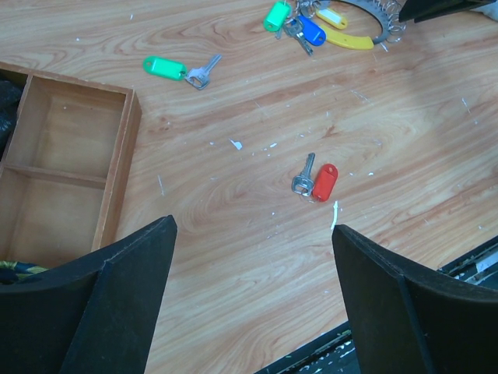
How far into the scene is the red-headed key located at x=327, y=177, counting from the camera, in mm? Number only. 351
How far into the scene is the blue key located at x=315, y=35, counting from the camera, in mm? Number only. 383
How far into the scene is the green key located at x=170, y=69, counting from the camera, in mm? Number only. 339
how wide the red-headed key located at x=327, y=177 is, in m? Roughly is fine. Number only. 0.02
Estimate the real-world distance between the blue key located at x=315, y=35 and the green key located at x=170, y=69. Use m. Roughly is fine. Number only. 0.19
